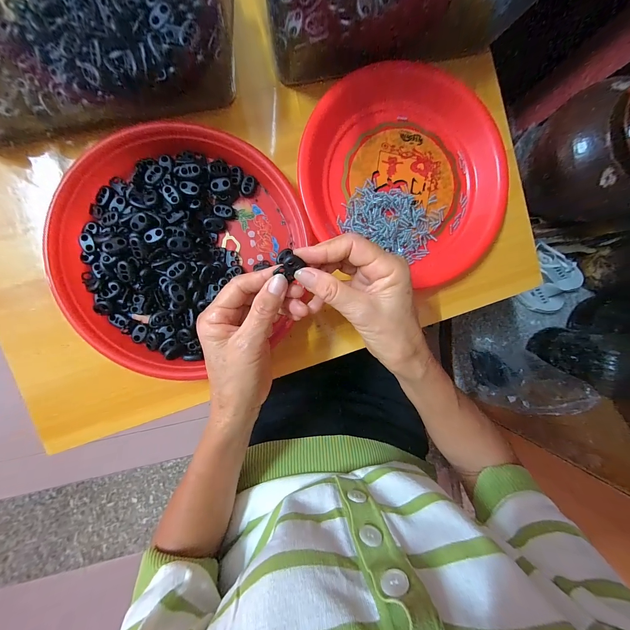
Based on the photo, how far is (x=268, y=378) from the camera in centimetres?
24.8

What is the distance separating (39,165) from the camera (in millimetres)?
279

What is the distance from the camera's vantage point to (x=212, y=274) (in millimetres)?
270

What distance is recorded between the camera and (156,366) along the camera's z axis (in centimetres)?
27.8

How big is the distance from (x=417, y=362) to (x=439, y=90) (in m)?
0.297

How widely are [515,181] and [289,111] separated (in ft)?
0.912

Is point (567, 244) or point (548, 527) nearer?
point (548, 527)

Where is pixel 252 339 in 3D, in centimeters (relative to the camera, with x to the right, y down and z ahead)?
(-4.8, 1.9, 20.6)

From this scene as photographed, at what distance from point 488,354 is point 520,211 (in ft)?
1.942

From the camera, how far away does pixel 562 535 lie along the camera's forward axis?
0.219 meters

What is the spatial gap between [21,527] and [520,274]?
1.314 m

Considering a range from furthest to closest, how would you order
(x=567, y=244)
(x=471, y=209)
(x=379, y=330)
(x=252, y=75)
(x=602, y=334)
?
(x=567, y=244) > (x=602, y=334) > (x=252, y=75) > (x=471, y=209) > (x=379, y=330)

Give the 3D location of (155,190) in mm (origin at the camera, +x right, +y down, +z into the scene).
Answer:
(-152, -118, 256)

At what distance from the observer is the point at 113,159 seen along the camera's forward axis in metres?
0.259

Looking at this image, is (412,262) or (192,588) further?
(412,262)

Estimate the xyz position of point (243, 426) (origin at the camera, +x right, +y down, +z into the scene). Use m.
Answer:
(-0.062, 0.097, 0.234)

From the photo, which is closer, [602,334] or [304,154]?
[304,154]

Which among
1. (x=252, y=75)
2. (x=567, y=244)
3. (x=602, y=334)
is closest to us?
(x=252, y=75)

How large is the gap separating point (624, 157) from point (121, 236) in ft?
2.848

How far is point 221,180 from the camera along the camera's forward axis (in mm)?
266

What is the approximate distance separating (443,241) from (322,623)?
34.1 cm

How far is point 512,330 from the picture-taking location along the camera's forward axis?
825 mm

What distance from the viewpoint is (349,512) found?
0.767 ft
